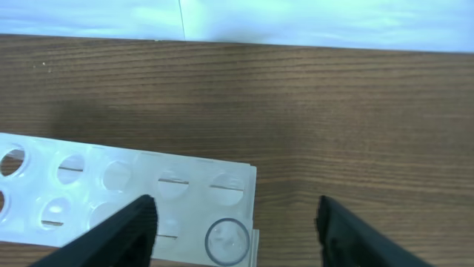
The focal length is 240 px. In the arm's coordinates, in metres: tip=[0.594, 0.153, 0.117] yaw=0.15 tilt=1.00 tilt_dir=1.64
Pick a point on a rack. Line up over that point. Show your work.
Rack: at (141, 167)
Spot straight below the gripper: (234, 215)
Error right in the picture ≈ -0.054 m
Error up in the picture ≈ 0.024 m
Picture right, in the arm's axes = (cos(yaw), sin(yaw)) = (cos(0.15), sin(0.15)) = (0.989, 0.149)
Picture up, in the arm's axes = (-sin(yaw), cos(yaw)) = (-0.149, 0.989)
Move = error right · picture right + error up · picture up = -0.054 · (0.989, 0.149) + 0.024 · (-0.149, 0.989) = (-0.057, 0.016) m
Target = tip + move = (0.594, 0.153) + (-0.057, 0.016) = (0.537, 0.169) m
Length of the move = √((-0.057)² + 0.016²) = 0.059 m
Lined up before the move (within 0.02 m)? 0.059 ≥ 0.02, so no
